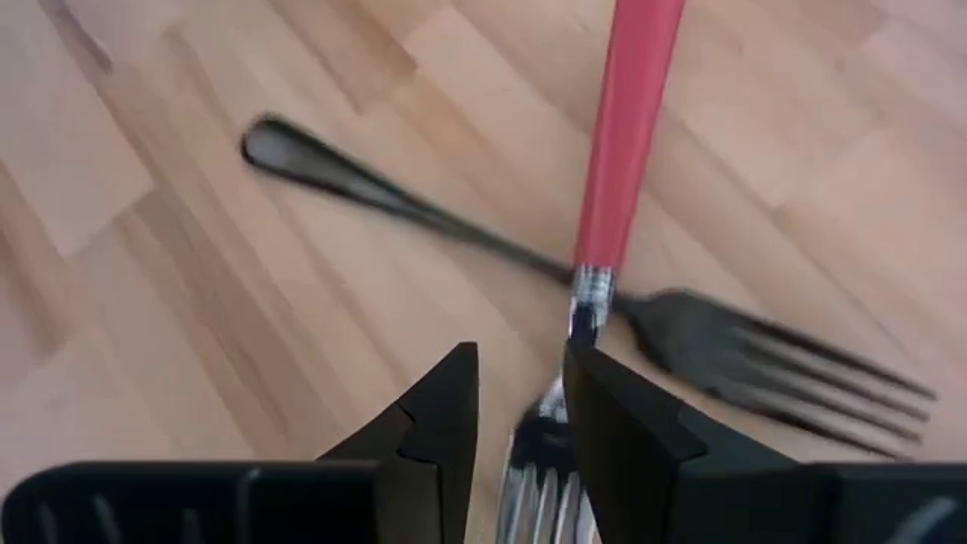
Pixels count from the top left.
To line up with the red-handled fork @ column 606, row 197, the gripper should sidestep right.
Going from the red-handled fork @ column 606, row 197 to the dark fork @ column 499, row 248 in camera left/right, up/down and forward/back terms: 28 mm to the left, 13 mm down and 19 mm forward.
